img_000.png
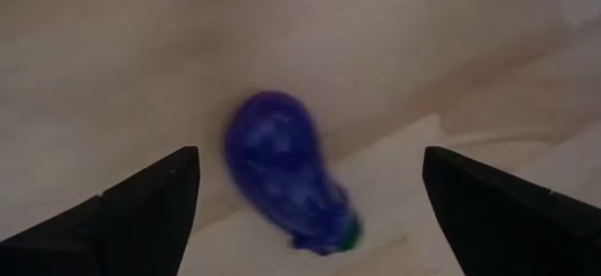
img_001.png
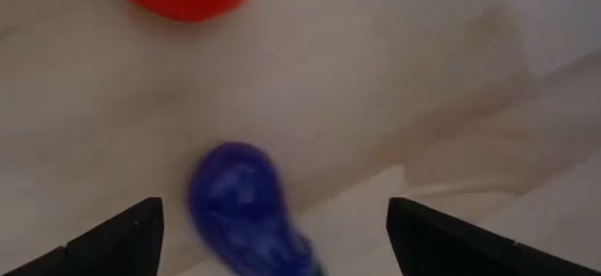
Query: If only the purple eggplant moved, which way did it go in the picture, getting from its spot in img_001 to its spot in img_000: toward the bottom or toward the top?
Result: toward the top
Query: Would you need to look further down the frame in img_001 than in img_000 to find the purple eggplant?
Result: yes
